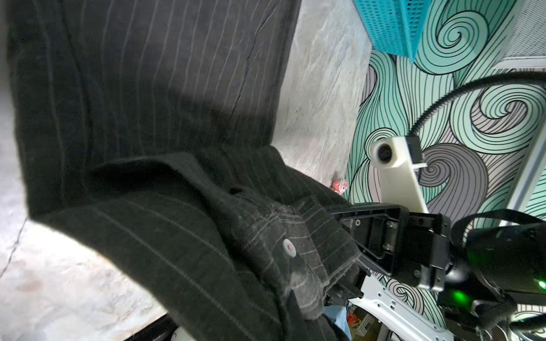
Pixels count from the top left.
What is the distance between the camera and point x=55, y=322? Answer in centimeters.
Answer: Around 15.9 cm
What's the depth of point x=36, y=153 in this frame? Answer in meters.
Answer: Around 0.127 m
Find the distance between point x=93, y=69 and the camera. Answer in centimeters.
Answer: Around 14.1 cm
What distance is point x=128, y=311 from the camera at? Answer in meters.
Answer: Around 0.202 m
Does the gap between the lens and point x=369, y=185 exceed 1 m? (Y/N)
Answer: N
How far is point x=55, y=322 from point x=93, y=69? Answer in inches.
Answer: Around 7.2 in
